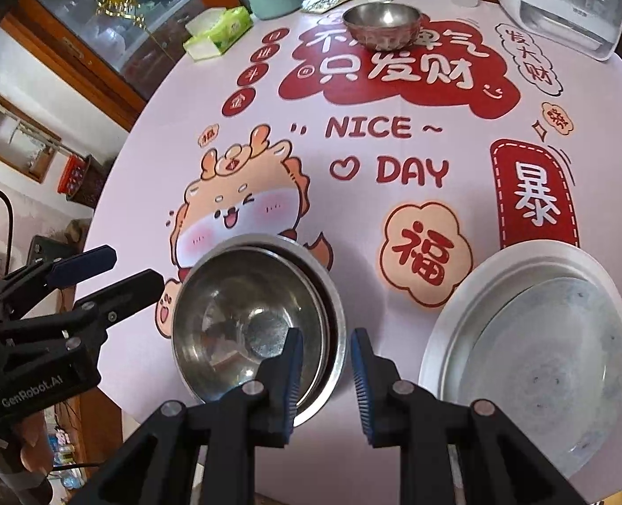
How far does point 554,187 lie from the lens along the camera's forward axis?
18.6cm

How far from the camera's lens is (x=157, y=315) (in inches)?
11.15

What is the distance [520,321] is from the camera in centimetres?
15.3

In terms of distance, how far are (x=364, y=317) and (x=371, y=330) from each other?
0.040ft

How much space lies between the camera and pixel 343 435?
0.19 metres

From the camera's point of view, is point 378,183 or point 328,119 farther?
point 328,119

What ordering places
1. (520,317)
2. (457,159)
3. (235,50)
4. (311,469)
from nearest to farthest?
(520,317) < (311,469) < (457,159) < (235,50)

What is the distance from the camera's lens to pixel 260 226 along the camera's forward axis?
0.885 ft

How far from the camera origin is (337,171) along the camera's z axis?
0.26m

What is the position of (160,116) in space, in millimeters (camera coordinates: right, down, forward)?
(-299, -270, 426)

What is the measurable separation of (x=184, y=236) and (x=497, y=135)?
14.70 inches

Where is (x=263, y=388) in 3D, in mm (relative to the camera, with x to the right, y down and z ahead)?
(-16, 44, 79)

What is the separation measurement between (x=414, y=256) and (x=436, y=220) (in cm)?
3.9

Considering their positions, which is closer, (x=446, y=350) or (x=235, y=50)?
(x=446, y=350)

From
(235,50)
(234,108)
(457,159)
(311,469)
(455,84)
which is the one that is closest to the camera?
(311,469)

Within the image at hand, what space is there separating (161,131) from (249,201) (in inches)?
11.36

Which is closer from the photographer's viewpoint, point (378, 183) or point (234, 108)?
point (378, 183)

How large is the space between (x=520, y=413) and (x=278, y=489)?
0.763ft

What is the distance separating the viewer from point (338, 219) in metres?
0.25

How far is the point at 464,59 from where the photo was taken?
0.856ft

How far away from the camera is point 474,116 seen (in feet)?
0.77

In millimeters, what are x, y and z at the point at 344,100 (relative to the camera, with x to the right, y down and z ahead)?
(38, -184, 289)

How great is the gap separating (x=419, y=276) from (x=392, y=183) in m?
0.09
